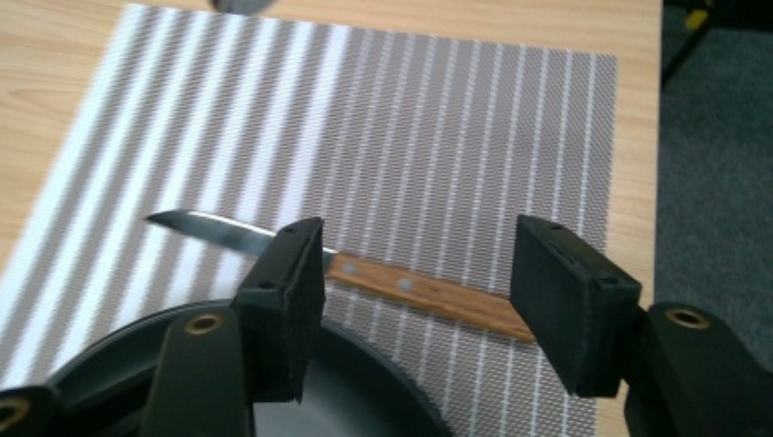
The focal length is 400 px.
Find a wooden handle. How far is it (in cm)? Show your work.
Position in the image: (438, 295)
Edge pixels: (429, 310), (439, 280)
Size in the image = sqrt((439 - 429)^2 + (310 - 280)^2) = 32 px
True size: about 1.4 cm
Distance = focal length * true size / size in the image = 400 * 1.4 / 32 = 17.5 cm
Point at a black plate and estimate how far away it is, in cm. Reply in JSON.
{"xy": [363, 401], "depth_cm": 16.5}
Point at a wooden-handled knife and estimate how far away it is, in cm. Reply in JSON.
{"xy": [482, 308], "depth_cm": 18.1}
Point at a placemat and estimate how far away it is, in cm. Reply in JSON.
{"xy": [261, 121], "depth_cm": 22.3}
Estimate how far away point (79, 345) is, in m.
0.196
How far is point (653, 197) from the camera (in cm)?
19.4
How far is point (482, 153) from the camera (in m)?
0.207
